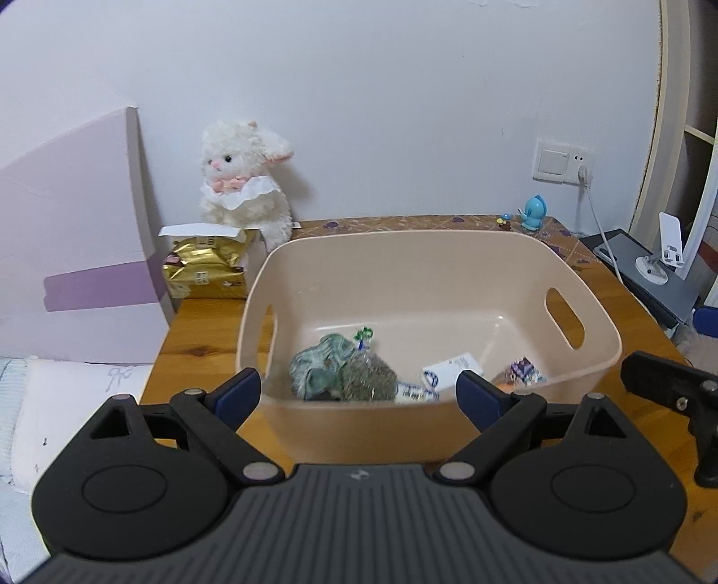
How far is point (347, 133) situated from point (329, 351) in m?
0.42

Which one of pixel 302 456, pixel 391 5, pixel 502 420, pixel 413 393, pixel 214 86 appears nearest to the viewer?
pixel 502 420

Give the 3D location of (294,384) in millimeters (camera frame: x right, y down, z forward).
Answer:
(-62, 86, 303)

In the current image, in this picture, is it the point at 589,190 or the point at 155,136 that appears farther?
the point at 589,190

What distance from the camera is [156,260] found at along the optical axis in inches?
23.33

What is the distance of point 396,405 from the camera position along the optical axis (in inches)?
7.19

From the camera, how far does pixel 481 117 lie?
55.4 cm

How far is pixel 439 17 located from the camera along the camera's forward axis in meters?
0.43

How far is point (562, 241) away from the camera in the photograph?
58.9 cm

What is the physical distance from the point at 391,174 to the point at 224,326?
1.354ft

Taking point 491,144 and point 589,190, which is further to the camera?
point 589,190

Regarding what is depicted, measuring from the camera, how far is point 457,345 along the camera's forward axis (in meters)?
0.38

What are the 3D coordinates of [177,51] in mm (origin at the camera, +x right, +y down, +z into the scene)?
(-326, -431, 416)

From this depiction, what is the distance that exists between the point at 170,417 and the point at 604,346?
305 millimetres

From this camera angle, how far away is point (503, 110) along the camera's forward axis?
0.55 m

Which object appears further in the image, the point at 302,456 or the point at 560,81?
the point at 560,81

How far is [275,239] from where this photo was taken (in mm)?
532

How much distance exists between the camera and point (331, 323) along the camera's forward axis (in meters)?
0.40

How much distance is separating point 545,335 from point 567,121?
0.53 metres

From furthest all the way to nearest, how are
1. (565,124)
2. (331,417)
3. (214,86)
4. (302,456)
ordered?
(565,124), (214,86), (302,456), (331,417)

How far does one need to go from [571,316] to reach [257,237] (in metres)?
0.48

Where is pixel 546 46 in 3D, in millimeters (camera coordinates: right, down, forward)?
(373, -491, 455)

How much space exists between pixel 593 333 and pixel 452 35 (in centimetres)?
53.9
